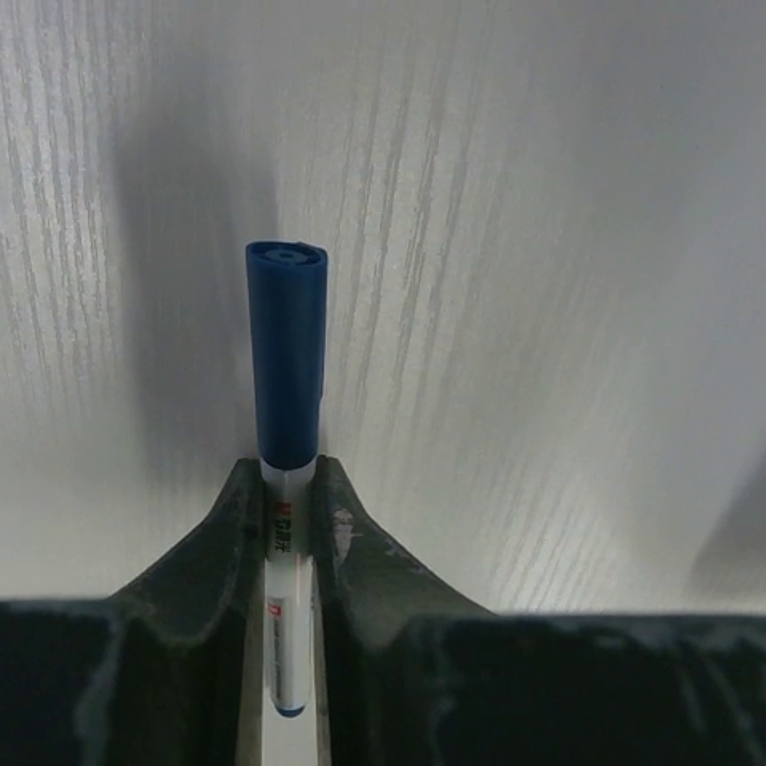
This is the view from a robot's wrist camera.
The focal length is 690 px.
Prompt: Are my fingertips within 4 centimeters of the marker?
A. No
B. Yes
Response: A

